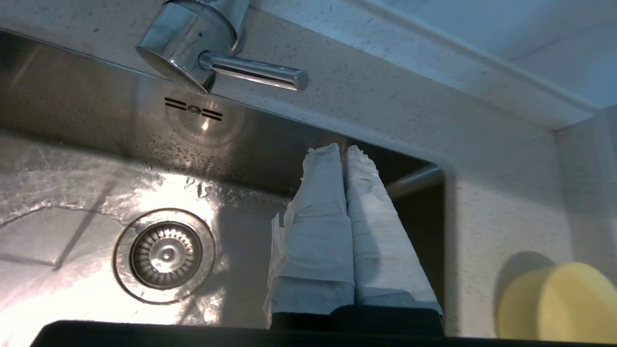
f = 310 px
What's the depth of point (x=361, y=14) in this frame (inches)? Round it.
11 in
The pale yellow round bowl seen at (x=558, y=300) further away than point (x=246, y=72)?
yes
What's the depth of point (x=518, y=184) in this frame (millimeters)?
352 mm
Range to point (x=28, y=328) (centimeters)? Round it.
33 cm
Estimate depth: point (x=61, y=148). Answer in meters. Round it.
0.38 m
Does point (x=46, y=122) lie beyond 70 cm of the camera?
no
